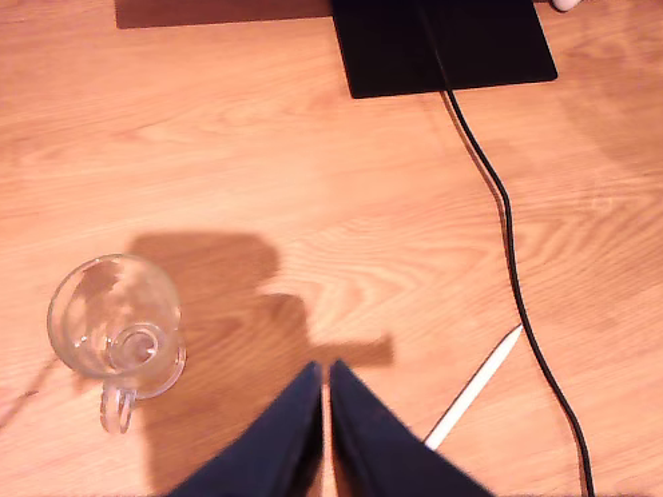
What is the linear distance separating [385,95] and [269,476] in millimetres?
447

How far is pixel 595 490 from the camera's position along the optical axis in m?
0.412

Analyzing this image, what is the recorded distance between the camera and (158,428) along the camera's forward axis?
1.254ft

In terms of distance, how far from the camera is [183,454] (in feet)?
1.243

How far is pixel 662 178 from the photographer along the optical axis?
512mm

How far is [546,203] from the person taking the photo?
0.487m

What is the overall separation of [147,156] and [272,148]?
0.308 feet

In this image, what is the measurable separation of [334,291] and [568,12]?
1.153 feet

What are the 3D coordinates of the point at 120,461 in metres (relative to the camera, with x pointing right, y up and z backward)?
(-0.131, -0.133, -0.371)

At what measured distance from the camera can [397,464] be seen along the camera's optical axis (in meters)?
0.087

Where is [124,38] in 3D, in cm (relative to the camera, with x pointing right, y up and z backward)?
(-16.6, 17.0, -48.5)

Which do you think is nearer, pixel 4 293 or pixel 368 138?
pixel 4 293

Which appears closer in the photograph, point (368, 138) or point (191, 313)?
point (191, 313)

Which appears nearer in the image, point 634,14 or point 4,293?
point 4,293

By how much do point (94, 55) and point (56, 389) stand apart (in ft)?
0.857

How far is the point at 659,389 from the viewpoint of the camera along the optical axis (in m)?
0.445

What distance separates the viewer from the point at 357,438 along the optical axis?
0.095 meters
